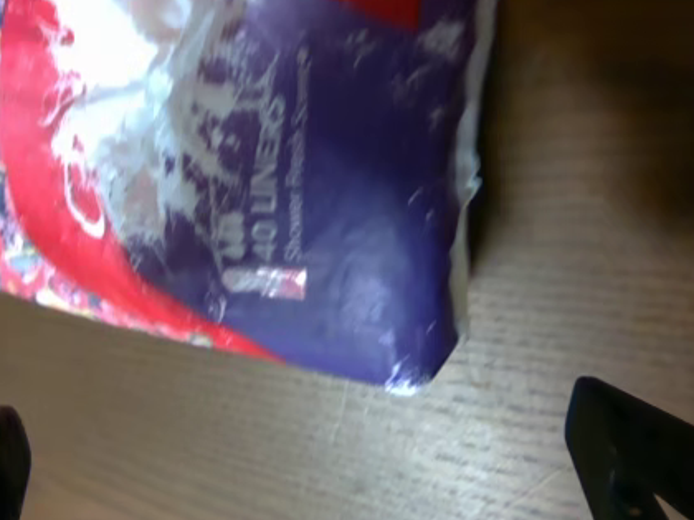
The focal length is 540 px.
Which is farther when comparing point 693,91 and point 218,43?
point 693,91

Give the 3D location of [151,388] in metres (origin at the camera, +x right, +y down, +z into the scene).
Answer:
(-0.076, 0.050, 0.201)

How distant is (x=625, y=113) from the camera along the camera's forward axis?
128 millimetres

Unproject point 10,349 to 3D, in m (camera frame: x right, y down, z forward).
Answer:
(-0.151, 0.040, 0.225)

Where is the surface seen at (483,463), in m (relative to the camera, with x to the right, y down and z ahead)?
(0.039, 0.059, 0.164)

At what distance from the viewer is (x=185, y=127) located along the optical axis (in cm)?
9.6

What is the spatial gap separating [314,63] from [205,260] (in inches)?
1.68

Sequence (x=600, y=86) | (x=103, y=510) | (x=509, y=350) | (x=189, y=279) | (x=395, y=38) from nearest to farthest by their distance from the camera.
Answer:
(x=395, y=38)
(x=189, y=279)
(x=600, y=86)
(x=509, y=350)
(x=103, y=510)

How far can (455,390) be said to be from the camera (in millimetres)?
160

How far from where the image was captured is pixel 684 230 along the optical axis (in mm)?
131

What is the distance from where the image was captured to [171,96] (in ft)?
0.312

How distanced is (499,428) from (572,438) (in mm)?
62

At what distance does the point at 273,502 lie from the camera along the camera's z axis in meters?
0.196

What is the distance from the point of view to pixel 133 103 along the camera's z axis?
98 mm

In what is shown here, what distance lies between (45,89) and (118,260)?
0.040m

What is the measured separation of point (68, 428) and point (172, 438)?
5.9cm

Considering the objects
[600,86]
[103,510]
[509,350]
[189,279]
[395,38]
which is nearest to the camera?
[395,38]

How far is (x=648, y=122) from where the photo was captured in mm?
127

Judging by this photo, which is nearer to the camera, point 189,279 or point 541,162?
point 189,279

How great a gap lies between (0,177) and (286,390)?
0.355 feet

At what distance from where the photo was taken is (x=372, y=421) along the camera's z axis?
173 millimetres

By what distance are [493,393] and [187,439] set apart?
0.116 m
